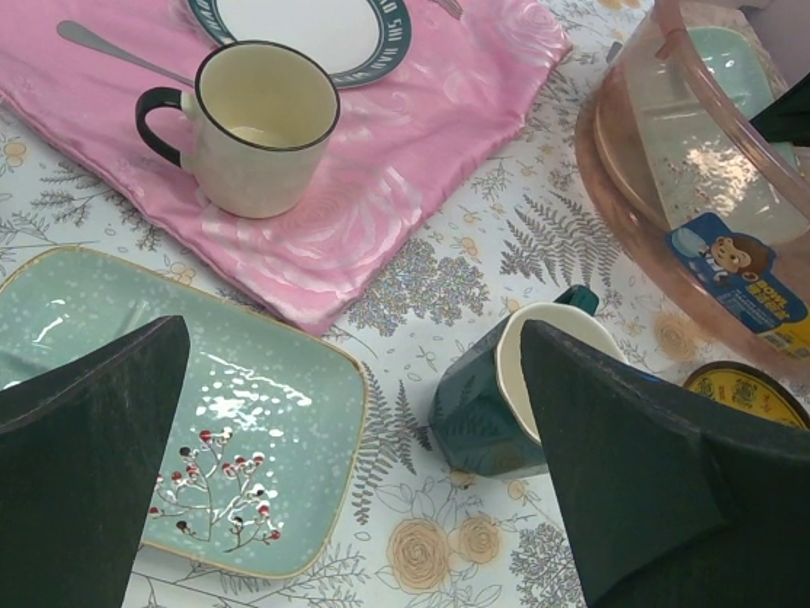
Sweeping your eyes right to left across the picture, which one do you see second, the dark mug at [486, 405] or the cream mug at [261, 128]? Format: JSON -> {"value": "the cream mug"}
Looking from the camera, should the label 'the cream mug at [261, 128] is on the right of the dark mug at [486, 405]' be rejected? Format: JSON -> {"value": "yes"}
